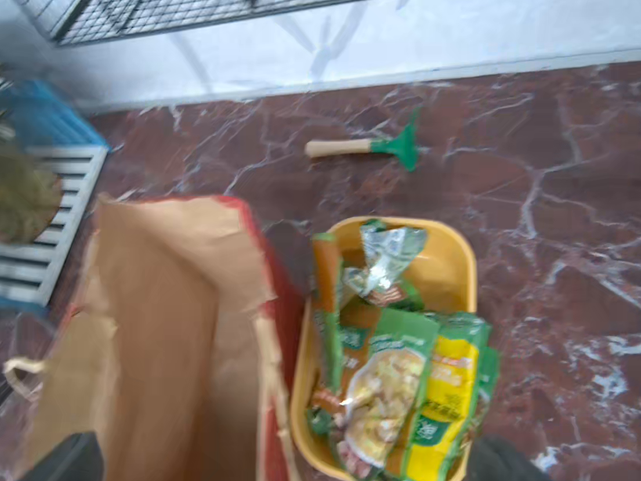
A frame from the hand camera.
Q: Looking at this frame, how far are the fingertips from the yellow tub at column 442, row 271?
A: 0.404 m
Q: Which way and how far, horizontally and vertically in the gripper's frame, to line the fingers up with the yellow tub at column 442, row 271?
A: 0.184 m to the right; 0.157 m down
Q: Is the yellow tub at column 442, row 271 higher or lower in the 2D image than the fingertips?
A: higher
